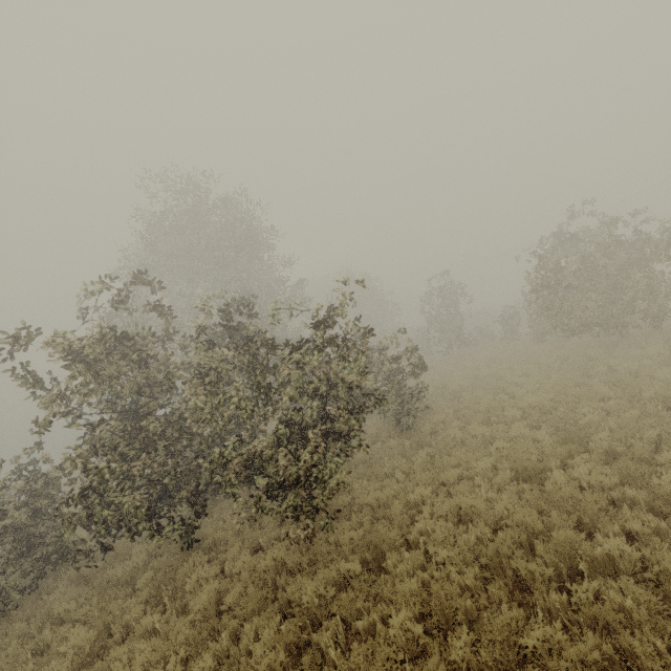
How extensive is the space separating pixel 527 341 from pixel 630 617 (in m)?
24.2

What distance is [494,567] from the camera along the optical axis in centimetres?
559

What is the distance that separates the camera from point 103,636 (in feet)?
21.6

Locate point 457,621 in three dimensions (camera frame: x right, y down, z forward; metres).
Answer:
(1.72, 4.01, 4.71)

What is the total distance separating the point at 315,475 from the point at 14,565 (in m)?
8.34

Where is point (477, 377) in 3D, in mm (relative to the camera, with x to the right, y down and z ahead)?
(7820, 2337, 18469)

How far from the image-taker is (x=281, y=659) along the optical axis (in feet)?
15.1

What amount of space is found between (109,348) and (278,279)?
18199 mm

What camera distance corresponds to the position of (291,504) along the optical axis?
6.70m

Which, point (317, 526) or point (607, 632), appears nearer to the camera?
point (607, 632)

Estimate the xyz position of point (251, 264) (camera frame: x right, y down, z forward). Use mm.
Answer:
(-6089, -5105, 24203)

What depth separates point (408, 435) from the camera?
1295 cm

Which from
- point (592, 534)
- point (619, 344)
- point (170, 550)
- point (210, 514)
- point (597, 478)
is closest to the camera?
point (592, 534)

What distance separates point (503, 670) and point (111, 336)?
8.85 m

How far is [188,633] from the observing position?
5.69 metres

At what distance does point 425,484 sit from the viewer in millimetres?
8555

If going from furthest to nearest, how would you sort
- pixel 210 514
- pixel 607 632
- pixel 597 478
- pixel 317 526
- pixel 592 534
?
pixel 210 514, pixel 317 526, pixel 597 478, pixel 592 534, pixel 607 632

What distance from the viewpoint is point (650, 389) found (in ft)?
30.8

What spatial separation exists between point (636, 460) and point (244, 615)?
8.66m

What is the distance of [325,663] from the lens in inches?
195

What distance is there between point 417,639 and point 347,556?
7.29 feet

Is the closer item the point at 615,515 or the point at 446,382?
the point at 615,515

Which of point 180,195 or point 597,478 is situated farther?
point 180,195
